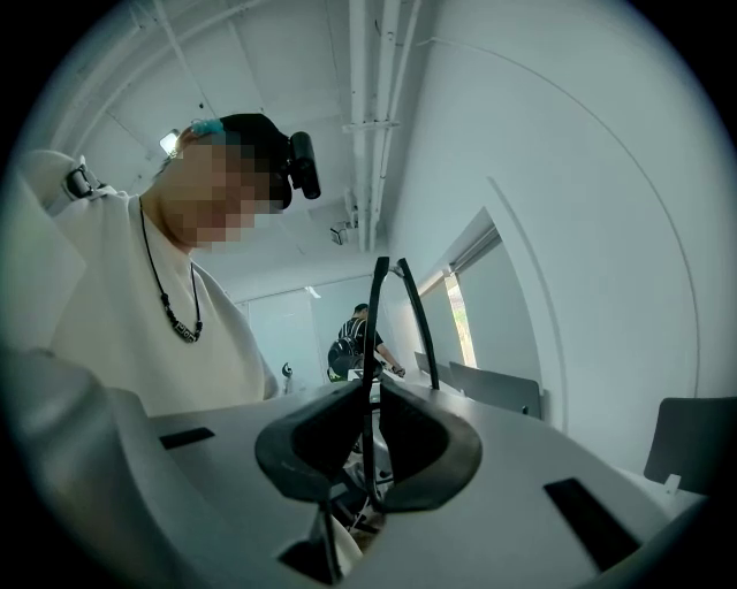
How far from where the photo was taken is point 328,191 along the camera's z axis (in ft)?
7.185

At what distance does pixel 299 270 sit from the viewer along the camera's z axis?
265.0 cm

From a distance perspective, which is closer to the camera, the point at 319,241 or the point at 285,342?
the point at 285,342

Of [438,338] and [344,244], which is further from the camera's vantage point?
[344,244]

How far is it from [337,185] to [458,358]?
252.6cm

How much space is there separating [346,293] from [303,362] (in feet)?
3.914

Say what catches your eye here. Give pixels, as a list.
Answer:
- glasses (370, 345)

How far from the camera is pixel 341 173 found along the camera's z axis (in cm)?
192.1

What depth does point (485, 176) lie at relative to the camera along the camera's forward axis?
2.017 ft

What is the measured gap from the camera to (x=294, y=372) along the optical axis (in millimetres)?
2271

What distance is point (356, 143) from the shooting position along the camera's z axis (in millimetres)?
1157

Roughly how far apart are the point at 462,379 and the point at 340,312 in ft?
6.151

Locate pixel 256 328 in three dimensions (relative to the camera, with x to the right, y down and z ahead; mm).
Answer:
(-1803, 523, 2425)

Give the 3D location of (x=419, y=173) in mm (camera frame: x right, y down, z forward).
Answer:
(397, -998, 1223)

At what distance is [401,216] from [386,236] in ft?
3.046

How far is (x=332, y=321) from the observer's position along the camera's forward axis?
2.494 meters

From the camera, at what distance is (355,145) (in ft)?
3.880

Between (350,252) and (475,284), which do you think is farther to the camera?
(350,252)
